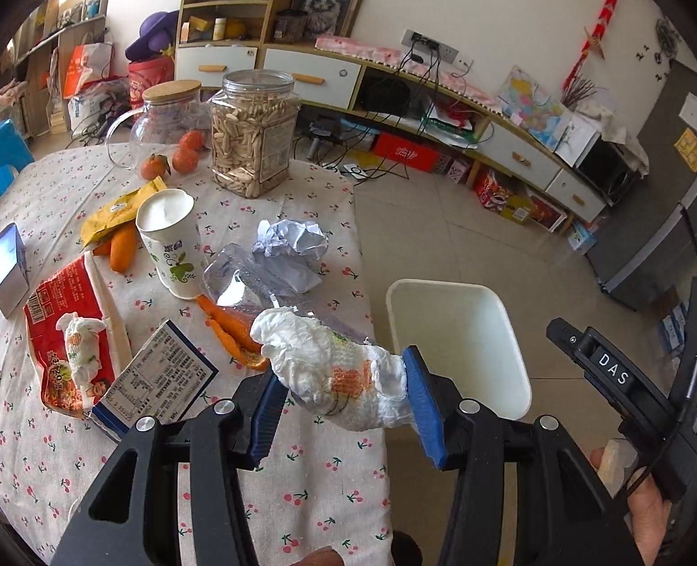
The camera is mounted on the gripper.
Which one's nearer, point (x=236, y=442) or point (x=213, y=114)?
Point (x=236, y=442), it seems.
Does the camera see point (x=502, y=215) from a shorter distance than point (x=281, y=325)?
no
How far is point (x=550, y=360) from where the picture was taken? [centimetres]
About 73.4 centimetres.
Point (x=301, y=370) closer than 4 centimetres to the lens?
no
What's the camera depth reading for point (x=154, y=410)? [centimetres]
Roughly 14.5 centimetres from the viewpoint.
